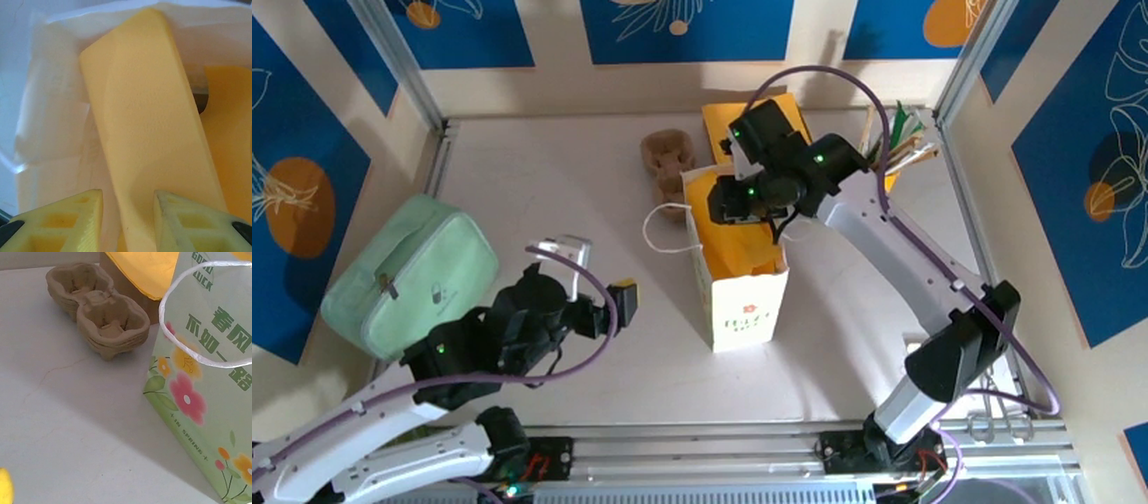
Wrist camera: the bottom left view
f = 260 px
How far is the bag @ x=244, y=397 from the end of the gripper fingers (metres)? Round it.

0.17 metres.

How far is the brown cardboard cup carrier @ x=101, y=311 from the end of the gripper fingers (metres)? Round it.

0.39 metres.

